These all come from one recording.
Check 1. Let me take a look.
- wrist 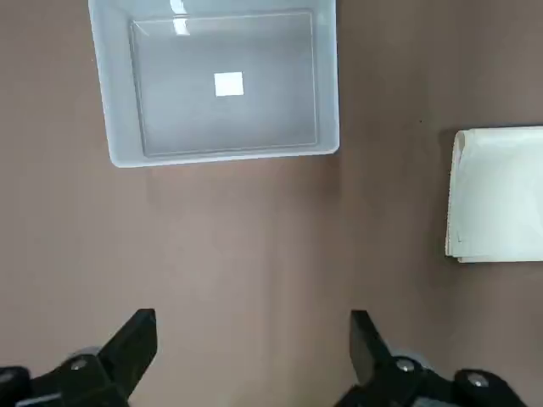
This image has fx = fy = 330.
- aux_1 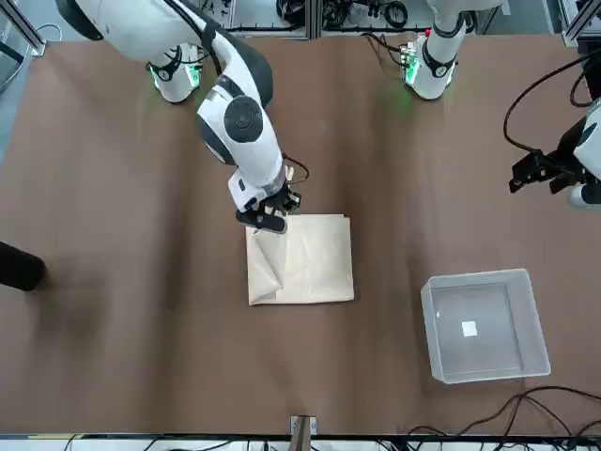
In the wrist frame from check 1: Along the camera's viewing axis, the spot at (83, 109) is 540mm out.
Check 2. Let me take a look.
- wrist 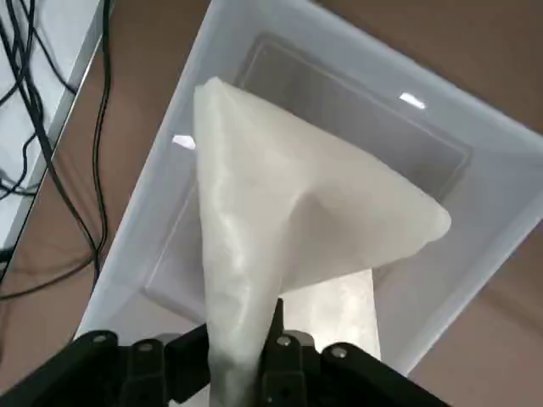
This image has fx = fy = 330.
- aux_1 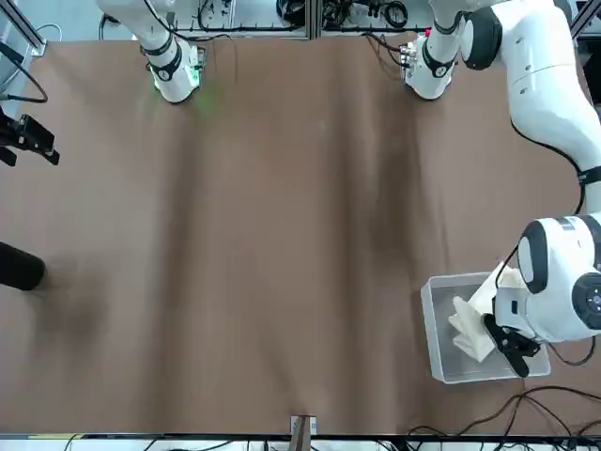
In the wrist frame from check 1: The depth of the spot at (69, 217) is 568mm.
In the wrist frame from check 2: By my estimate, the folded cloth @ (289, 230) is 145mm from the camera.
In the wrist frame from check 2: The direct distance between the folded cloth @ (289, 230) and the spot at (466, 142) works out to 207mm.
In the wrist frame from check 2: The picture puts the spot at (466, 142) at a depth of 270mm.
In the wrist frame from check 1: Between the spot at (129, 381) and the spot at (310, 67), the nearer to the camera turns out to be the spot at (129, 381).
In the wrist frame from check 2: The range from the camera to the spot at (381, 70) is 221mm.
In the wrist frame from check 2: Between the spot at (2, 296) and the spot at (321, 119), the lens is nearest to the spot at (321, 119).
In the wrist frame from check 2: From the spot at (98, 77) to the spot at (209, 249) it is 267mm.
